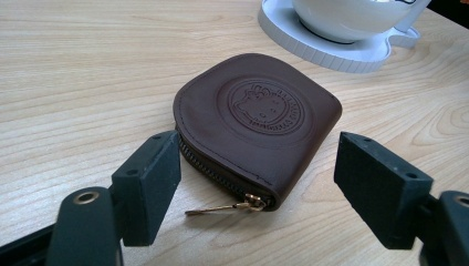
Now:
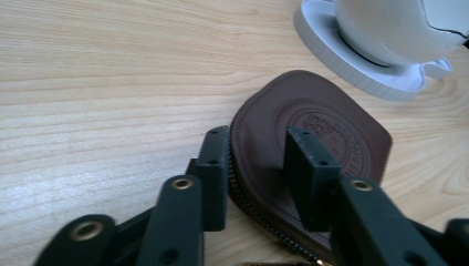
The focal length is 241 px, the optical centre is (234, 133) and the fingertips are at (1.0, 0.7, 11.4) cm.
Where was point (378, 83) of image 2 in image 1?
[340, 58]
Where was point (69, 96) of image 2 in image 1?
[57, 108]
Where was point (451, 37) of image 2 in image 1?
[395, 4]
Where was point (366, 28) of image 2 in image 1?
[320, 12]
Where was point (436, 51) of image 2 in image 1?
[387, 20]
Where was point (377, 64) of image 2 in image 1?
[341, 43]
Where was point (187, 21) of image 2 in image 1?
[156, 35]
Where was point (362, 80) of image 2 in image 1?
[325, 58]
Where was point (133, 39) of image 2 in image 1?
[109, 57]
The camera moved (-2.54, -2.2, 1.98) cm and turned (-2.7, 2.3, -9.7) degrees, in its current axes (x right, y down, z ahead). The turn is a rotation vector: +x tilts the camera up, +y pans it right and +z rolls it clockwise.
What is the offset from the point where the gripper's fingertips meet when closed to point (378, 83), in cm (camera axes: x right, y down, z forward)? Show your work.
Same point in image 1: (340, 58)
Lens distortion: small
Corrected for the turn = (340, 58) rotated by (2.7, -2.3, 9.7) degrees = (342, 65)
Disparity in x = 342 - 378 = -36 px
Pixels from centre = 342 - 234 = 108 px
Depth = (focal length * move right - pixels from centre * move ahead) / disparity = (241 * (-2.54) - 108 * 1.98) / (-36) = (-612.14 - 213.84) / (-36) = -825.98 / (-36) = 22.9 cm
Right of the camera = (x - centre x) * depth / focal length = (378 - 234) * 22.9 / 241 = 13.7 cm
Down from the camera = (y - centre y) * depth / focal length = (83 - 133) * 22.9 / 241 = -4.8 cm
Offset = (right, down, depth) - fingertips = (13.7, -4.8, 22.9) - (1.0, 0.7, 11.4) = (12.7, -5.5, 11.5) cm
If I closed now, would that point be between the fingertips? no
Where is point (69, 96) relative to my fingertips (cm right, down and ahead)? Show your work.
Same point in image 1: (57, 108)
Lens distortion: small
Corrected for the turn = (57, 108) rotated by (2.7, -2.3, 9.7) degrees = (48, 64)
Disparity in y = 64 - 96 = -32 px
Pixels from centre = 64 - 133 = -69 px
Depth = (focal length * move down - pixels from centre * move ahead) / disparity = (241 * (-2.2) - (-69) * 1.98) / (-32) = (-530.2 - (-136.62)) / (-32) = -393.58 / (-32) = 12.3 cm
Right of the camera = (x - centre x) * depth / focal length = (69 - 234) * 12.3 / 241 = -8.4 cm
Down from the camera = (y - centre y) * depth / focal length = (96 - 133) * 12.3 / 241 = -1.9 cm
Offset = (right, down, depth) - fingertips = (-8.4, -1.9, 12.3) - (1.0, 0.7, 11.4) = (-9.4, -2.6, 0.9) cm
If I closed now, would that point be between the fingertips? no
